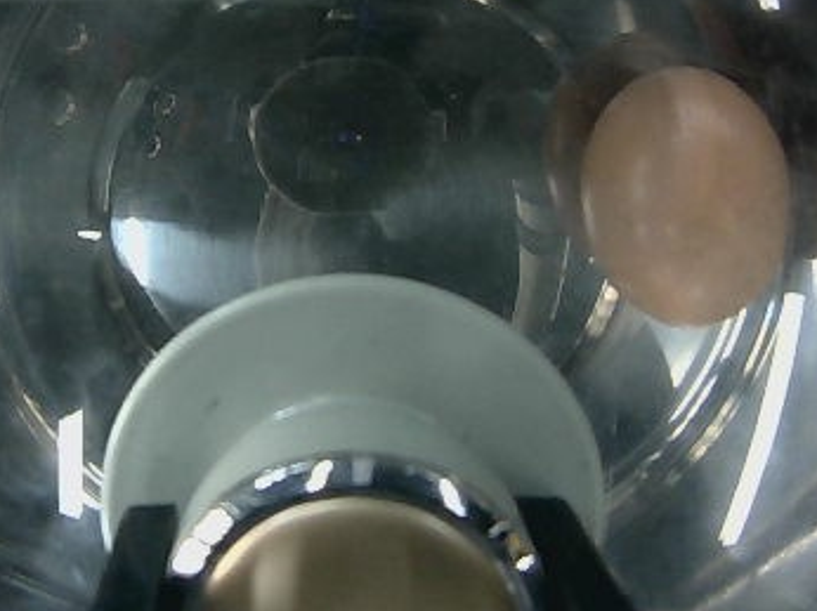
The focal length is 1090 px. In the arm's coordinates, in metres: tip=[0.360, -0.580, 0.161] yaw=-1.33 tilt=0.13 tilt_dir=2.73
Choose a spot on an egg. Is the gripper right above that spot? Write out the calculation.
Egg: at (683, 171)
Where the gripper would land: (343, 563)
Gap right in the picture ~ 0.069 m
Gap up in the picture ~ 0.042 m
Picture right, in the arm's axes = (cos(yaw), sin(yaw)) = (cos(-1.33), sin(-1.33)) = (0.238, -0.971)
Picture up, in the arm's axes = (-sin(yaw), cos(yaw)) = (0.971, 0.238)
Move = gap right * picture right + gap up * picture up = 0.069 * (0.238, -0.971) + 0.042 * (0.971, 0.238) = (0.057, -0.057) m
New position = tip + move = (0.360, -0.580) + (0.057, -0.057) = (0.417, -0.637) m
Distance to move = sqrt(0.057**2 + (-0.057)**2) = 0.081 m
Lined up (within 0.02 m)? 0.081 >= 0.02, so no
